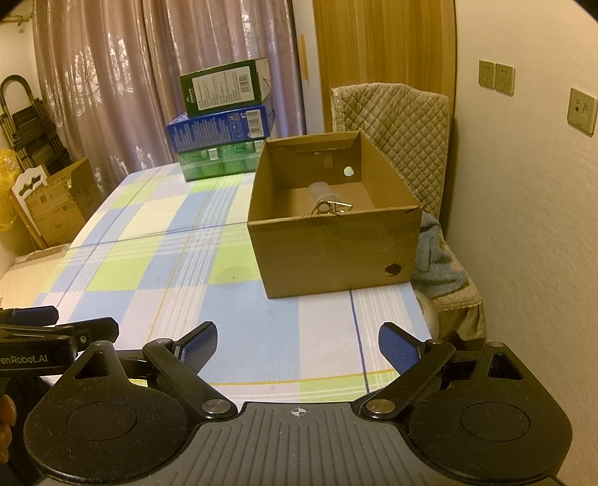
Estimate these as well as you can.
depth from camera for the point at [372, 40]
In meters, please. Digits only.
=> 0.671
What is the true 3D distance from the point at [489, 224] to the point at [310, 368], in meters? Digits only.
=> 0.822
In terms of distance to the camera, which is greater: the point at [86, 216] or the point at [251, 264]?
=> point at [86, 216]
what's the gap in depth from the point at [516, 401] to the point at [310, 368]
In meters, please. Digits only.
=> 0.267
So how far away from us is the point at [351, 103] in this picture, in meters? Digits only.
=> 0.774
